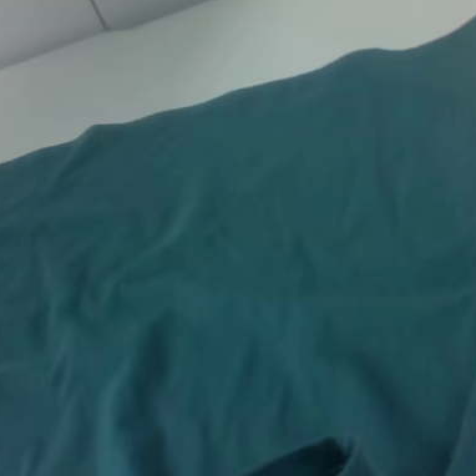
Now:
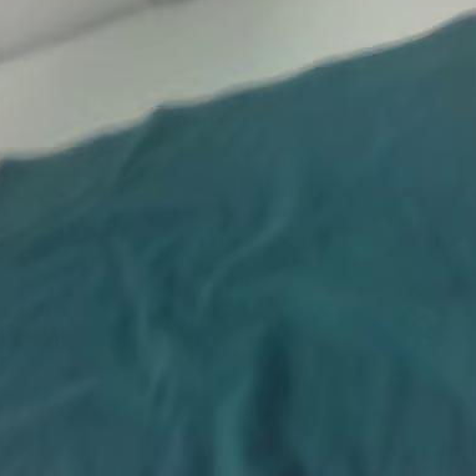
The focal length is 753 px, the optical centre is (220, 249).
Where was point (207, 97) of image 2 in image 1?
[137, 118]
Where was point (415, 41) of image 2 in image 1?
[313, 73]
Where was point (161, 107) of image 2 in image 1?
[97, 126]
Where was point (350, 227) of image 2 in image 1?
[232, 235]
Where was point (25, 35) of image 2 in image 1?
out of view
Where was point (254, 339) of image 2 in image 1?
[140, 329]
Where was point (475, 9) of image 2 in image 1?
[366, 46]
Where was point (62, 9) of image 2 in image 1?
[19, 32]
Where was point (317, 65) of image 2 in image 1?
[231, 92]
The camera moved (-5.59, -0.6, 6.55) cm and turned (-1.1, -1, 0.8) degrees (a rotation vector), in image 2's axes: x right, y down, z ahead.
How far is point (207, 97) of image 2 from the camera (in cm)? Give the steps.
Same point in image 1: (137, 118)
Lens distortion: small
Without the rotation = (137, 118) rotated by (1.1, 1, -0.8) degrees = (148, 104)
Shift in x = 148 - 207 = -59 px
Pixels from centre = 148 - 220 = -72 px
Depth = (focal length * move right - pixels from centre * move ahead) / shift = (753 * (-5.59) - (-72) * 6.55) / (-59) = (-4209.27 - (-471.6)) / (-59) = -3737.67 / (-59) = 63.4 cm
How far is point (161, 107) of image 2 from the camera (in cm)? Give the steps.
Same point in image 1: (97, 126)
Lens distortion: small
Without the rotation = (97, 126) rotated by (1.1, 1, -0.8) degrees = (108, 113)
Shift in x = 108 - 161 = -53 px
Pixels from centre = 108 - 220 = -112 px
Depth = (focal length * move right - pixels from centre * move ahead) / shift = (753 * (-5.59) - (-112) * 6.55) / (-53) = (-4209.27 - (-733.6)) / (-53) = -3475.67 / (-53) = 65.6 cm
